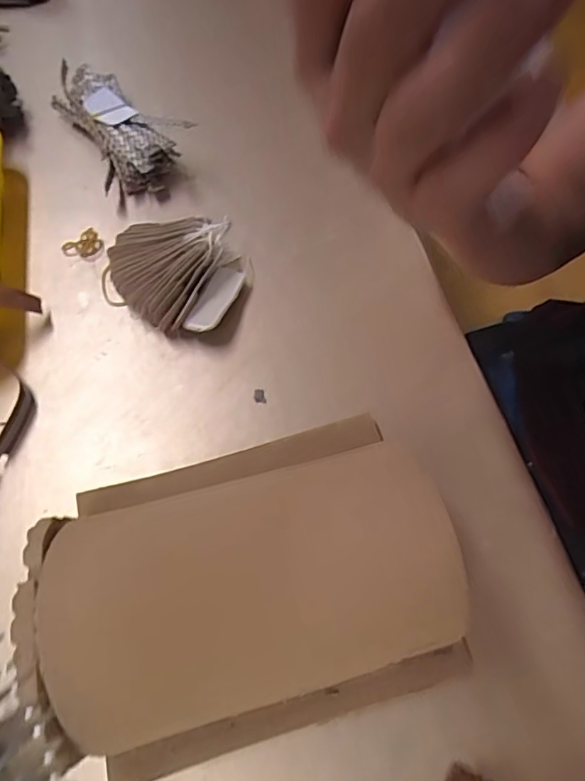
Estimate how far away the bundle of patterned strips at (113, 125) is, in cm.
53.2
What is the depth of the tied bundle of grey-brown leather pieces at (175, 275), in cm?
44.4
